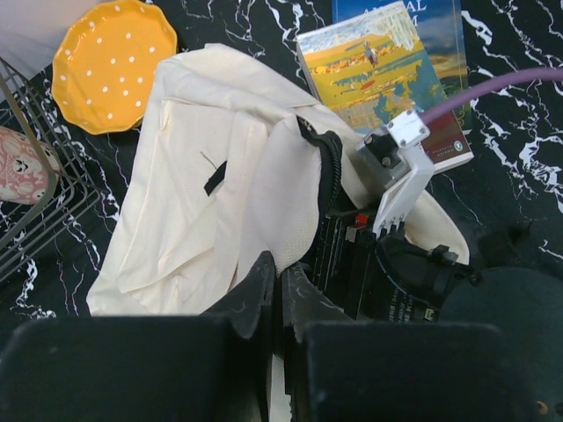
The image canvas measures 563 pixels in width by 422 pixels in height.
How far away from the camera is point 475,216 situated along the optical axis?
36.7cm

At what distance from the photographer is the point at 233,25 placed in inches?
18.03

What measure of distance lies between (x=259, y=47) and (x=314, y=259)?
13.12 inches

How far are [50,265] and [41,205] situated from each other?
158 millimetres

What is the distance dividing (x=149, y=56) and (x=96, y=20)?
0.105 metres

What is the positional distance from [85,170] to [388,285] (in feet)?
1.384

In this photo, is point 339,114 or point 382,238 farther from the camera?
point 339,114

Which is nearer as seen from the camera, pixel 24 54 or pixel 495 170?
pixel 495 170

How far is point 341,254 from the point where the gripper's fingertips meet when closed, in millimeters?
86

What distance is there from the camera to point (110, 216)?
0.459 metres

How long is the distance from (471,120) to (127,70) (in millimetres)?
443

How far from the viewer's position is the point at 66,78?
0.487 meters

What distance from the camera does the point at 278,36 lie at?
44.2cm

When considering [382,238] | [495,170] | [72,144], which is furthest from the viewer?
[72,144]

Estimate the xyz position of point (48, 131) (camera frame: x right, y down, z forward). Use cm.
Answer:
(-33.8, -12.0, 49.0)

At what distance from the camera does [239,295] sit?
0.300 ft

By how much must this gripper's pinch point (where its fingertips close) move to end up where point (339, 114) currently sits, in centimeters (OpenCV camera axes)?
(6.5, -13.0, 23.2)

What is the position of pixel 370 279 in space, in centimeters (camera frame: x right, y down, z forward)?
(5.7, 4.2, 22.4)

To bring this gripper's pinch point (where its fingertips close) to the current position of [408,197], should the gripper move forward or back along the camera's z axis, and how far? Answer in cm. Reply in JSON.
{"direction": "forward", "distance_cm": 8.0}

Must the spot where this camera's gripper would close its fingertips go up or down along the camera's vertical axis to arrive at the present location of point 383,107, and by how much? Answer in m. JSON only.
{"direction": "up", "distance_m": 0.135}

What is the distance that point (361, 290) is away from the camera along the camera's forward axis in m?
0.221

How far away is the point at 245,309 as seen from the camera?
82 mm

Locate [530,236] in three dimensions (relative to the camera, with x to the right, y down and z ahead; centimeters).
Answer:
(25.8, 2.3, 35.4)

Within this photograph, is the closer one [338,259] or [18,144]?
[338,259]

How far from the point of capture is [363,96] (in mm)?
377

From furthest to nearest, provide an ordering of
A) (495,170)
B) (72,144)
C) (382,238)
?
1. (72,144)
2. (495,170)
3. (382,238)

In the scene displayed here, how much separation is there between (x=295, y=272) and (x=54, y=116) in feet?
1.675
